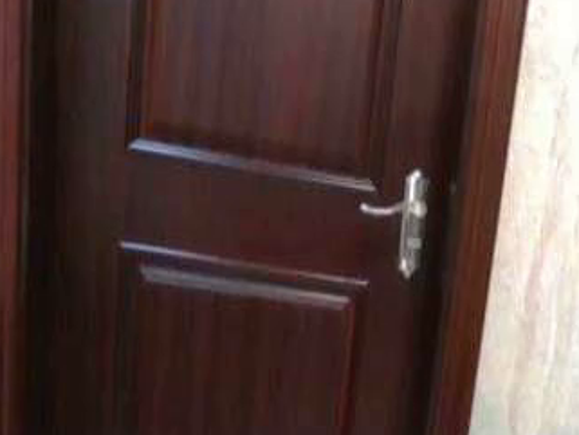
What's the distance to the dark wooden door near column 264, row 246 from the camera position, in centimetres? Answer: ~105.1 centimetres
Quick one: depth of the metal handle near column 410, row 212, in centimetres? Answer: ~102.7 centimetres
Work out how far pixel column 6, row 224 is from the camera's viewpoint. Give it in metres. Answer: ~0.938 metres
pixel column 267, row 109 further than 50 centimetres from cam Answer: yes
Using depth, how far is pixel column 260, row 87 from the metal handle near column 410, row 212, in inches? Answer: ~12.1 inches
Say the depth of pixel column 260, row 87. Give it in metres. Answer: ~1.035 metres
